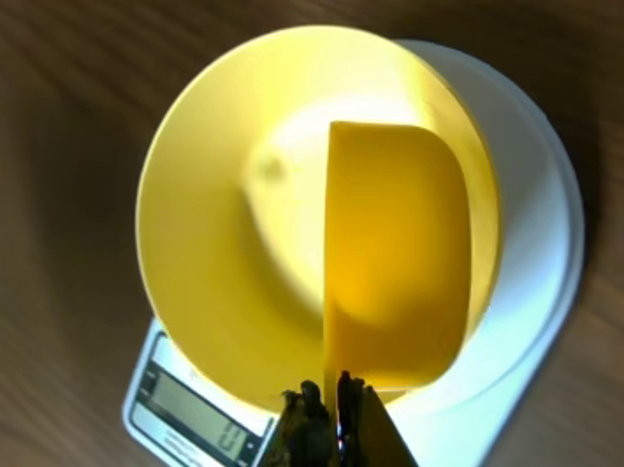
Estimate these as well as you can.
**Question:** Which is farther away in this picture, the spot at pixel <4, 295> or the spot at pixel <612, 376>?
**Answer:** spot at pixel <4, 295>

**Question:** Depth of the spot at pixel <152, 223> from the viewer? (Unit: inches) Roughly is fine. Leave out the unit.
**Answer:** 8

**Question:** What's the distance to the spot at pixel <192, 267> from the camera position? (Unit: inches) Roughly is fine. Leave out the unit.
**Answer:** 8

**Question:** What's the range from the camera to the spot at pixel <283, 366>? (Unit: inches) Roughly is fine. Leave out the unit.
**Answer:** 8

